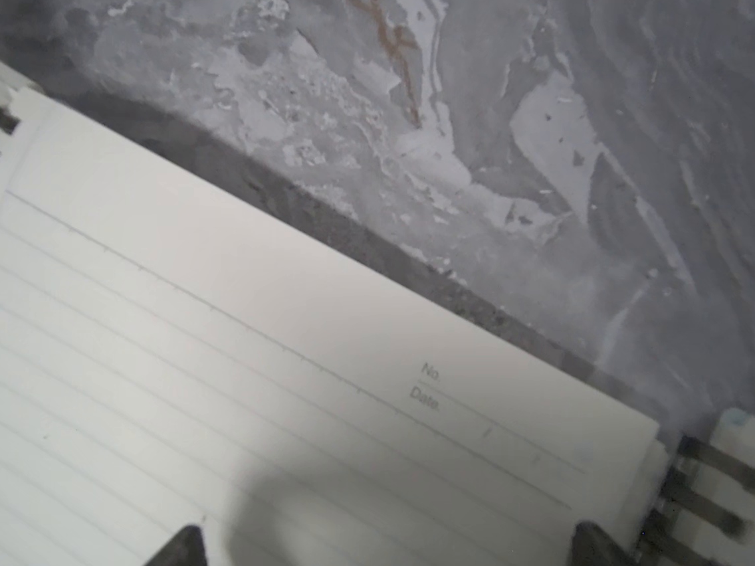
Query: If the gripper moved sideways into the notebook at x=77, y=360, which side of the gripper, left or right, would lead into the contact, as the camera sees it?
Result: left
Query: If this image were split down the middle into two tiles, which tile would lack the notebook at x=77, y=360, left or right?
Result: right
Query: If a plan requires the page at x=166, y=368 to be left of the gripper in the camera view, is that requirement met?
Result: yes
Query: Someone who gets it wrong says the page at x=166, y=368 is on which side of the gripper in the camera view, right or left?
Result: right
